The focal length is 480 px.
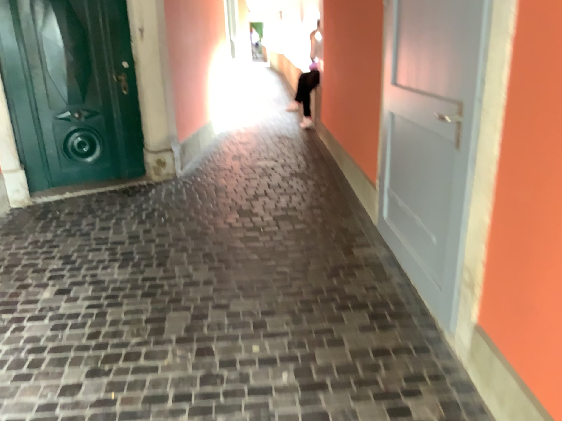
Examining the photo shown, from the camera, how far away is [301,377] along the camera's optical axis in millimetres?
2069

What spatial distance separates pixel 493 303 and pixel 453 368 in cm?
43

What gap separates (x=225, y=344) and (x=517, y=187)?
1.45 meters

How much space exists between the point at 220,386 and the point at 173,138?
3.13m

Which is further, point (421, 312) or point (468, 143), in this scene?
point (421, 312)

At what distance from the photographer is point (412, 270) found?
8.97 feet

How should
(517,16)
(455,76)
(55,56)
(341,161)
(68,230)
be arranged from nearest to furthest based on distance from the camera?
(517,16)
(455,76)
(68,230)
(55,56)
(341,161)

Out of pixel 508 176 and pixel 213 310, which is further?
pixel 213 310

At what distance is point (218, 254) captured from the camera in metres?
3.21

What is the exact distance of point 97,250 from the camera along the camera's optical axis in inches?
130

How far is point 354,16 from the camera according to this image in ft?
13.7

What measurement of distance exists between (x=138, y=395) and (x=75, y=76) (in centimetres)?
325

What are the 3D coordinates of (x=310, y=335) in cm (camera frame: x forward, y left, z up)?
(236, -14, -62)

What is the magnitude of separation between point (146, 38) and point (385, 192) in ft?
8.40

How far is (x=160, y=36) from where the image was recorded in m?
4.30

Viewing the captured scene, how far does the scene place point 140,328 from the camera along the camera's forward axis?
2.42m

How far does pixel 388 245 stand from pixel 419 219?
2.22ft

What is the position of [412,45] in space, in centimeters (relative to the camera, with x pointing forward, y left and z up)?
(259, -71, 89)

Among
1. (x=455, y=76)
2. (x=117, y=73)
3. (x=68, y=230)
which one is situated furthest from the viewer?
(x=117, y=73)

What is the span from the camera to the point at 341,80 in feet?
15.5

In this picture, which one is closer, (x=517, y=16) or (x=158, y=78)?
(x=517, y=16)

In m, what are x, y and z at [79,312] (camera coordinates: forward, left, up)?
(2.56, 1.08, -0.55)

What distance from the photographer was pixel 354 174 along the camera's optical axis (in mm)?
4316
